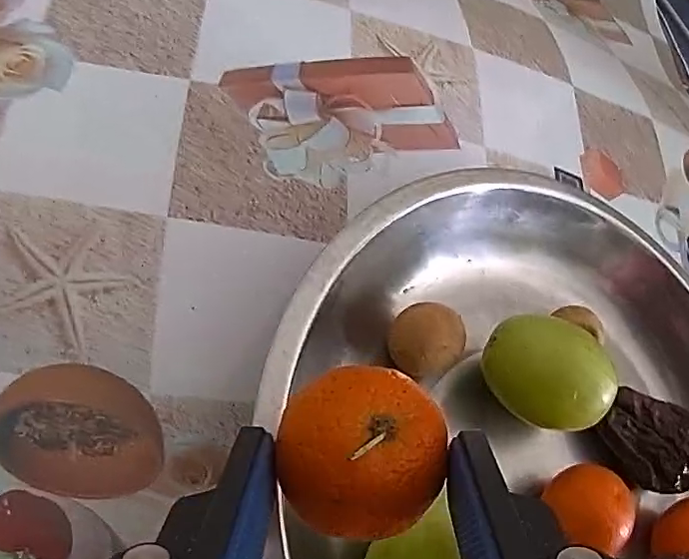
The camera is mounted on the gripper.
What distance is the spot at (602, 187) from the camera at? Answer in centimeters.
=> 29.8 centimeters.
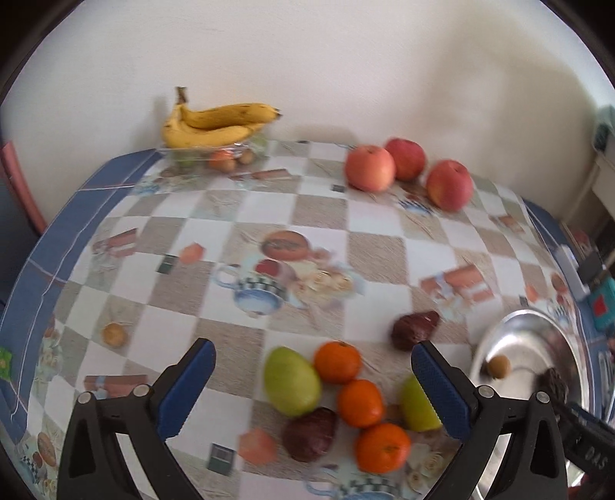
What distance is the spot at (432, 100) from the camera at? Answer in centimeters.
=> 31.3 centimeters.
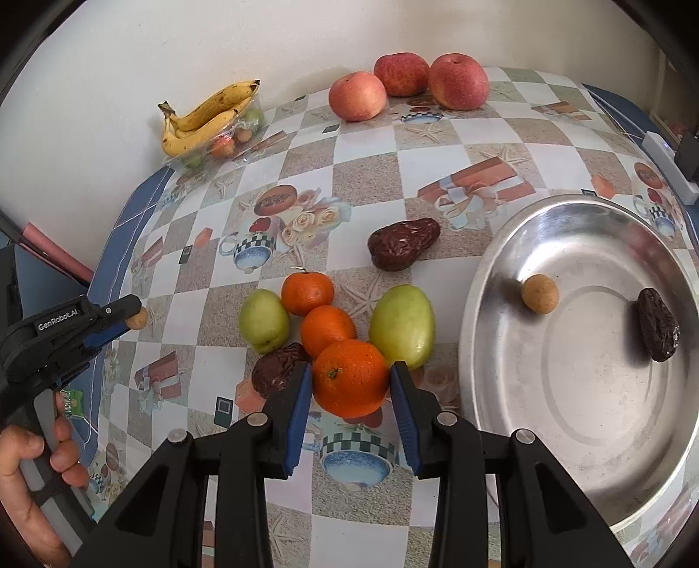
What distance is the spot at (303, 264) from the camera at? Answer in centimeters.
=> 22.3 centimeters.
